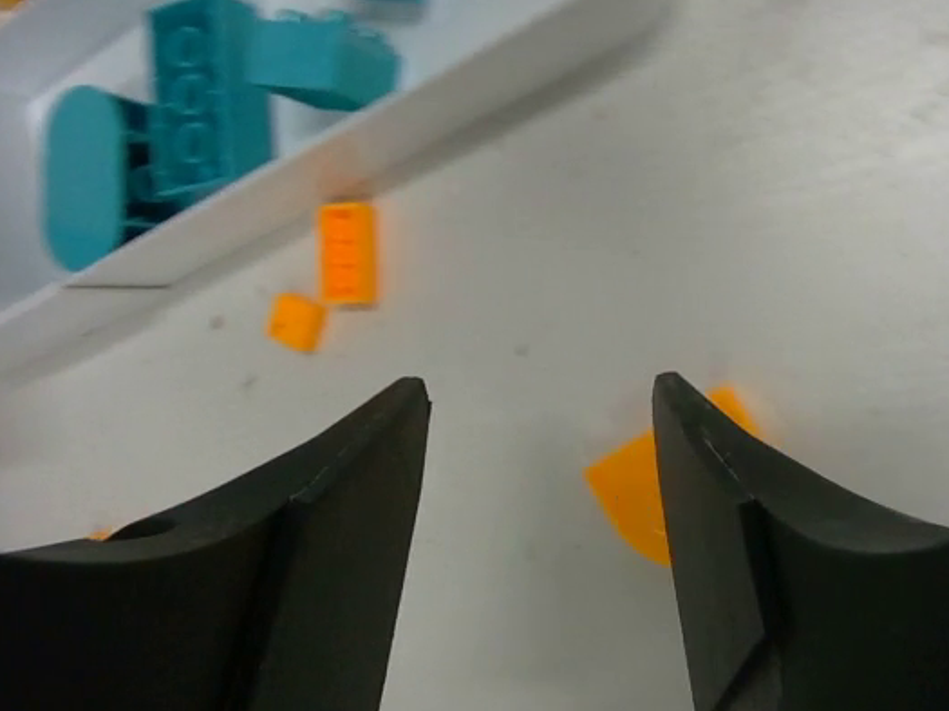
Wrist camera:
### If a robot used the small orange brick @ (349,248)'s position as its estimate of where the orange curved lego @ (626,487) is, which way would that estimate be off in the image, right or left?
Left.

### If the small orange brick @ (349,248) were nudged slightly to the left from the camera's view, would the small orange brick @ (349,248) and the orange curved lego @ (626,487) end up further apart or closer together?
Further apart.

